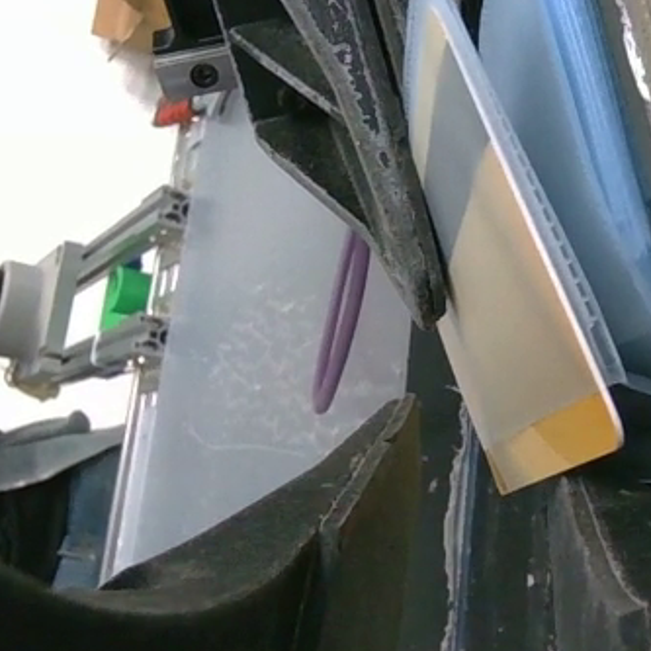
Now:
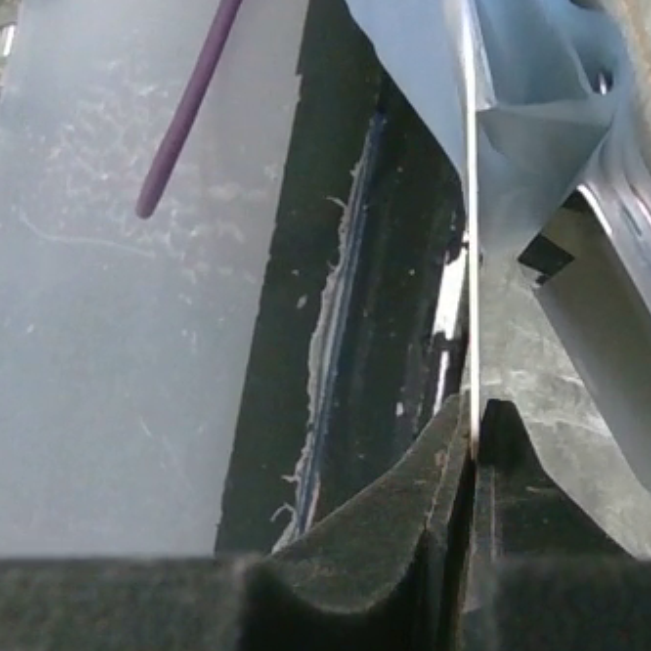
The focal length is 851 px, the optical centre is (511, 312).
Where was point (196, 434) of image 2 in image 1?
hidden
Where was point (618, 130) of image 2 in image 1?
moved
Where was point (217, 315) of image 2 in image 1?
hidden
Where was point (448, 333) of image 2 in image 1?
hidden
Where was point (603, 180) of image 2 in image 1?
moved
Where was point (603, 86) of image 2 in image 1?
moved
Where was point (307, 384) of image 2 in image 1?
[444, 563]
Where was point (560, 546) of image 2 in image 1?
on the gripper
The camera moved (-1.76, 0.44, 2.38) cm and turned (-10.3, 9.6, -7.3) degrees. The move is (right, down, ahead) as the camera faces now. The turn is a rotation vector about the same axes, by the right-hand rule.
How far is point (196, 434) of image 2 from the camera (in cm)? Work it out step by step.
Same point in image 1: hidden, so can't triangulate
Depth ~ 40.1 cm
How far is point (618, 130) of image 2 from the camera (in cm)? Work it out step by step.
Same point in image 1: it moved, so can't triangulate
Depth ~ 8.9 cm
